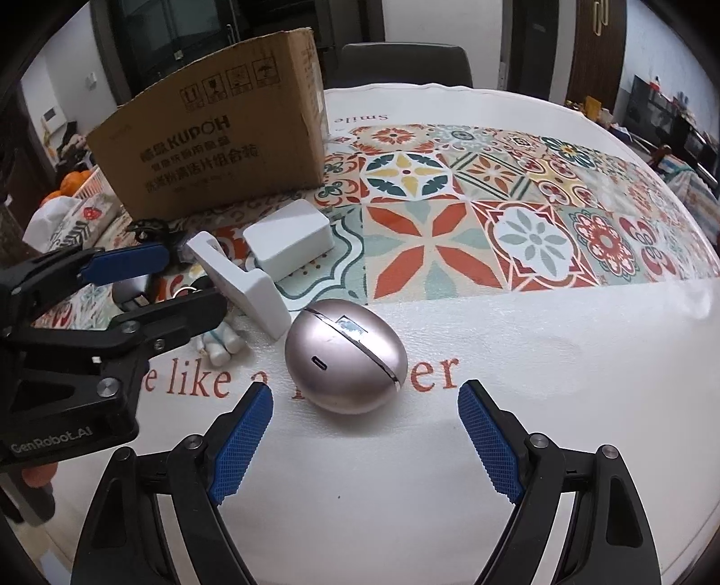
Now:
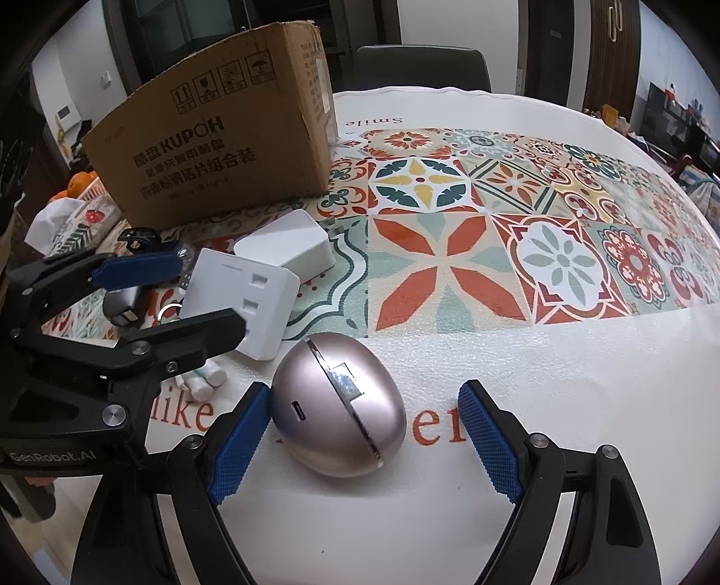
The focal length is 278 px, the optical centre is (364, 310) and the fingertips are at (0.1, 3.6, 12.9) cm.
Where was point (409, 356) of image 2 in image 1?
[404, 318]
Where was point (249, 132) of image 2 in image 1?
[253, 129]
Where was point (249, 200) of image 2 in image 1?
[250, 192]
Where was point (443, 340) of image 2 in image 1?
[432, 305]
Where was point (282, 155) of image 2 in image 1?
[284, 151]
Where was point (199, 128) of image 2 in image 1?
[206, 126]
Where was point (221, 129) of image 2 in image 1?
[227, 127]
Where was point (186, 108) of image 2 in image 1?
[194, 107]
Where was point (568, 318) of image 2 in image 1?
[540, 287]
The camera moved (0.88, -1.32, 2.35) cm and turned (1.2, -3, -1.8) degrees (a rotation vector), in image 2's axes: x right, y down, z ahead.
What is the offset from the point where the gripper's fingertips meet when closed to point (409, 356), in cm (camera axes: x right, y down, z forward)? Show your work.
Same point in image 1: (404, 318)
Lens distortion: small
Without the rotation = (404, 318) rotated by (-1.2, 3, 1.8) degrees = (419, 325)
Shift in y = 325 − 356 = -31 px
Pixels from centre = 325 − 310 = 15 px
Depth = (focal length × move down − pixels from centre × move ahead) / shift = (278 × (-1.32) − 15 × 2.35) / (-31) = (-366.96 − 35.25) / (-31) = -402.21 / (-31) = 13.0 cm
Right of the camera = (x − centre x) × depth / focal length = (409 − 364) × 13.0 / 278 = 2.1 cm
Down from the camera = (y − centre y) × depth / focal length = (356 − 310) × 13.0 / 278 = 2.2 cm
From the fingertips = (right, down, depth) − fingertips = (2.1, 2.2, 13.0) − (0.1, 3.6, 12.9) = (2.0, -1.4, 0.1) cm
Is that point where the fingertips would close? maybe
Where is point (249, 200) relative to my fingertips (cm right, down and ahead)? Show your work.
Same point in image 1: (250, 192)
Lens distortion: large, but it has little effect on this depth
Without the rotation = (250, 192) rotated by (-1.2, 3, 1.8) degrees = (271, 198)
Shift in x = 271 − 249 = 22 px
Pixels from centre = 271 − 364 = -93 px
Depth = (focal length × move right − pixels from centre × move ahead) / shift = (278 × 0.88 − (-93) × 2.35) / 22 = (244.64 − (-218.55)) / 22 = 463.19 / 22 = 21.1 cm
Right of the camera ≈ -9.9 cm
Down from the camera ≈ -9.5 cm
From the fingertips = (right, down, depth) − fingertips = (-9.9, -9.5, 21.1) − (0.1, 3.6, 12.9) = (-10.0, -13.1, 8.2) cm
Is that point where the fingertips would close? no
